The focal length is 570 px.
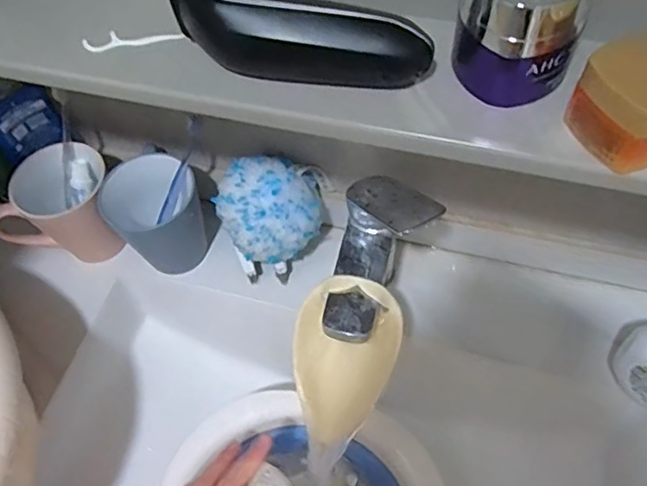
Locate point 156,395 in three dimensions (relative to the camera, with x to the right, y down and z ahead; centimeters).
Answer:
(-19.7, 18.0, 67.3)

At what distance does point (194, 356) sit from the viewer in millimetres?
690

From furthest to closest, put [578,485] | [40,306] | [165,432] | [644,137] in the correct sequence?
[165,432], [40,306], [578,485], [644,137]

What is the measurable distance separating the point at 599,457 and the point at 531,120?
0.358m

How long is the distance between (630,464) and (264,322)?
1.355 ft

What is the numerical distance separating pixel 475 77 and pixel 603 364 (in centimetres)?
34.3

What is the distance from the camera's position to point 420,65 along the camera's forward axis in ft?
1.047

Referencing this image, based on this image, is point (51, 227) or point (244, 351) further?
point (244, 351)

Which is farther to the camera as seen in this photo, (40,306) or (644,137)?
(40,306)

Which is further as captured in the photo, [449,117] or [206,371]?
[206,371]

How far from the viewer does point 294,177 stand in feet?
1.745

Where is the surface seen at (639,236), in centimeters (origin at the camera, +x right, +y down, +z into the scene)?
(31.1, -0.6, 56.0)

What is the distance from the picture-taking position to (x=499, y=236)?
0.552m

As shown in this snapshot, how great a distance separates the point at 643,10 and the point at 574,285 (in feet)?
0.916

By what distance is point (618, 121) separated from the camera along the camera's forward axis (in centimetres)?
28.1

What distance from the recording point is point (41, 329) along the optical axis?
0.588 meters

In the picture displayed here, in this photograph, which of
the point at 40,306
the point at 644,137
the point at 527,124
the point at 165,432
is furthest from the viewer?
the point at 165,432

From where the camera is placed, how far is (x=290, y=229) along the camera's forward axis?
1.722 ft

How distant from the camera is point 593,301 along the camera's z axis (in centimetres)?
54.7

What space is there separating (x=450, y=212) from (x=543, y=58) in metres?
0.270

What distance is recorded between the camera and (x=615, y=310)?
0.540m

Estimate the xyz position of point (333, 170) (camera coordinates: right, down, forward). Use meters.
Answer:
(0.010, -0.072, 0.569)

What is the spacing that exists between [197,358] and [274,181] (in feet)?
0.935
